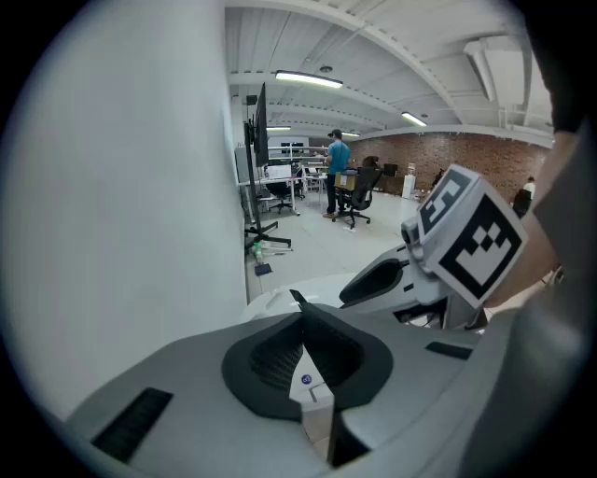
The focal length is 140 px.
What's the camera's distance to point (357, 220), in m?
2.330 metres
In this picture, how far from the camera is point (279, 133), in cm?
437.0 centimetres
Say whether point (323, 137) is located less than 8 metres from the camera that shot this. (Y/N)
Y
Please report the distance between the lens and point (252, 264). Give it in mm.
1437 millimetres
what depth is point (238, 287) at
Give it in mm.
842 millimetres
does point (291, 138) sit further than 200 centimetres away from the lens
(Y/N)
Y
